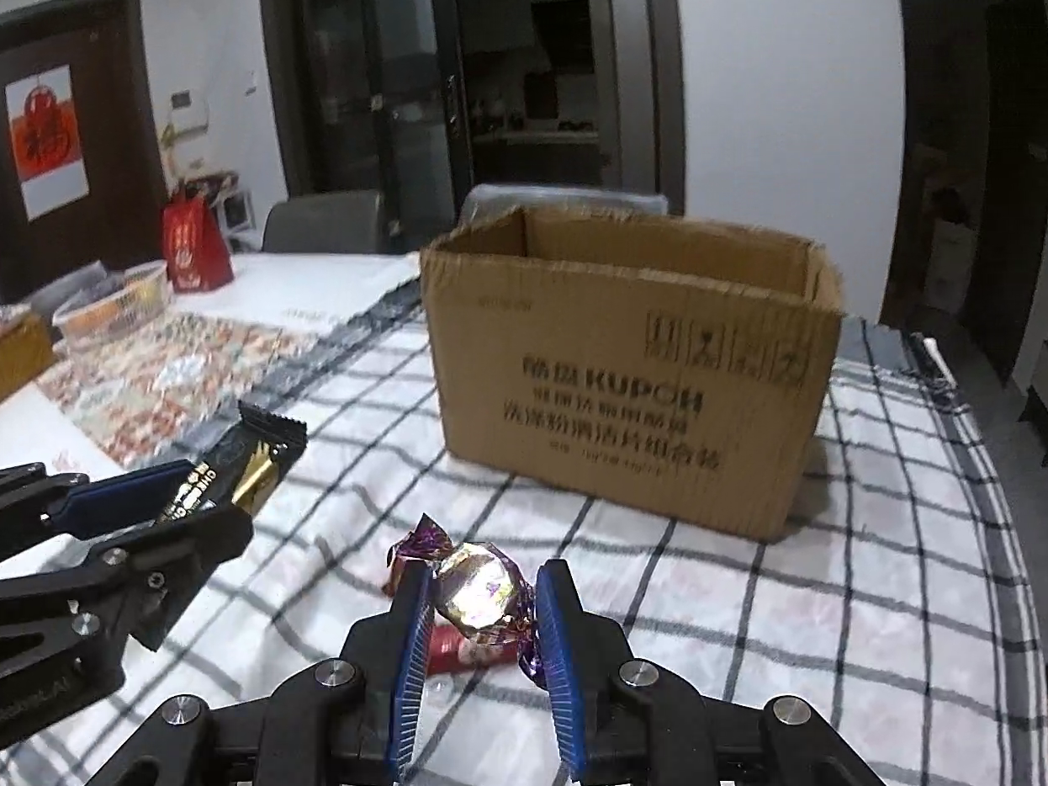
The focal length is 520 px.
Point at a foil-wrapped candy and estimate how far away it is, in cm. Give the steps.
Pixel: (484, 593)
Endpoints: (459, 629), (504, 554)
Apparent size = √((504 − 459)² + (629 − 554)²) = 87 px
Physical size ≈ 2.1 cm
Depth = focal length × physical size / apparent size = 520 × 2.1 / 87 = 12.6 cm
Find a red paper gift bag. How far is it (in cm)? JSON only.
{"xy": [193, 244], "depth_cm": 82.0}
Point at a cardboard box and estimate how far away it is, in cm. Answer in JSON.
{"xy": [647, 362], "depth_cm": 25.0}
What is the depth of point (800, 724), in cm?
6.1
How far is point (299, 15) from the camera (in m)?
1.464
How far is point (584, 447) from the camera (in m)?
0.303
